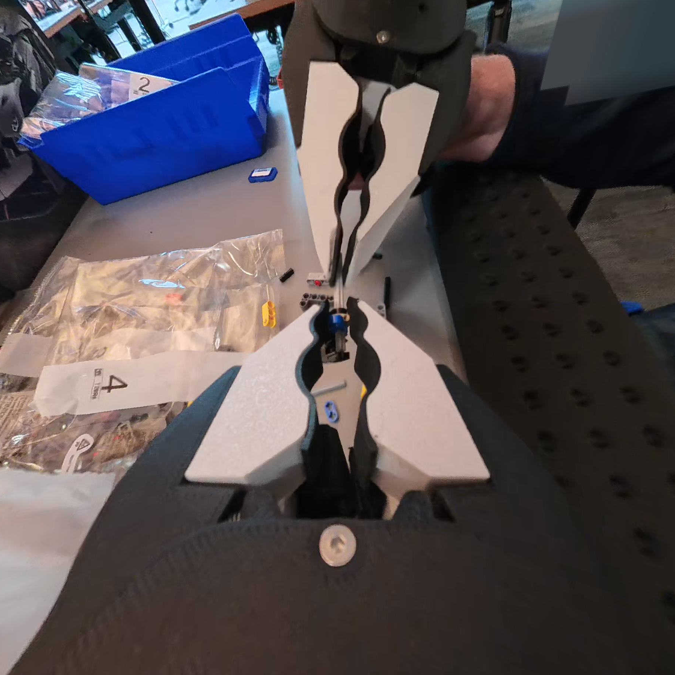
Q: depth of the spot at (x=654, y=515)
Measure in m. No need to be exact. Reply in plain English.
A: The camera is 0.13 metres from the spot at (x=654, y=515).
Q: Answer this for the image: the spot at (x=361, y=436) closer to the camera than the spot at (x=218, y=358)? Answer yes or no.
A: yes
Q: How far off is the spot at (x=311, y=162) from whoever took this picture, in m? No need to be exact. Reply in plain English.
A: Maybe 0.14 metres.
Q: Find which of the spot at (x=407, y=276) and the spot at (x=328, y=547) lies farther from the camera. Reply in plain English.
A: The spot at (x=407, y=276) is deeper.
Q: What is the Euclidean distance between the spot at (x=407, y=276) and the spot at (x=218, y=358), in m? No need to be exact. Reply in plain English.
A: They're about 0.17 metres apart.
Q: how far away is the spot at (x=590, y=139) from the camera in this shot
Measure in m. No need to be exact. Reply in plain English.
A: Roughly 0.23 metres from the viewpoint.
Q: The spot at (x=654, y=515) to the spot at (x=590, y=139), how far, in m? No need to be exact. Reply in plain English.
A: Just about 0.26 metres.
